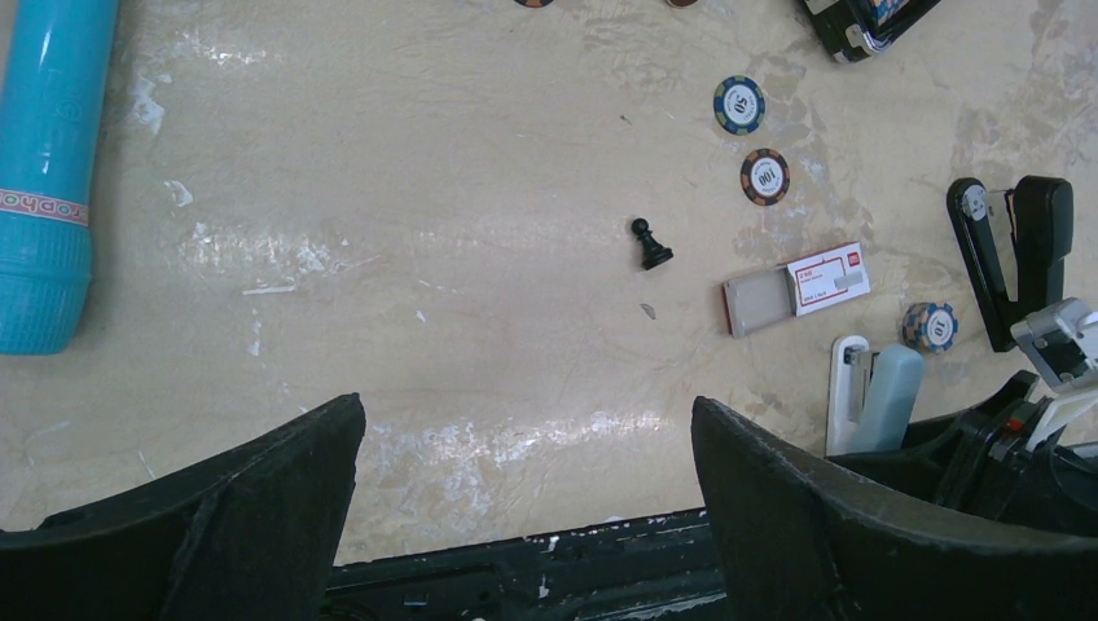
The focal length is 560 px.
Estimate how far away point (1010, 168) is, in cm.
46.5
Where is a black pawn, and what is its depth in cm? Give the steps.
Location: (657, 252)
Opposite edges: (637, 218), (660, 263)
Apparent size = √((660 − 637)² + (263 − 218)²) = 51 px
Physical size ≈ 3.3 cm
Distance from the camera = focal length × physical size ÷ apparent size = 560 × 3.3 ÷ 51 = 36.2 cm
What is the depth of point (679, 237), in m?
0.373
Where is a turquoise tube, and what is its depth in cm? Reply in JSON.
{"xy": [58, 54], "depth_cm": 24.2}
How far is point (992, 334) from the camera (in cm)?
46.6
